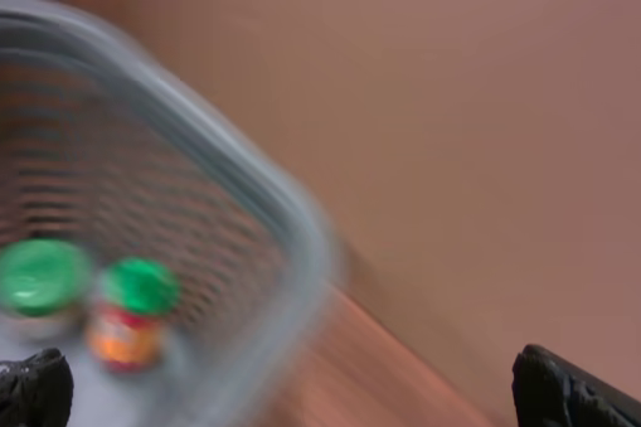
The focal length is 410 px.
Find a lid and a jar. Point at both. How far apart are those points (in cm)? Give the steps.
Lid: pixel (37, 272), depth ≈ 34.1 cm
Jar: pixel (137, 297), depth ≈ 29.9 cm
Gap in the image plane ≈ 10.3 cm
Depth gap = 34.1 − 29.9 = 4.2 cm
Distance = √(gap in the image plane² + depth gap²) = √(10.3² + 4.2²) = 11.1 cm
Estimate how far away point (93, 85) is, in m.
0.311
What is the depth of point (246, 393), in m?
0.199
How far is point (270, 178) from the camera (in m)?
0.284
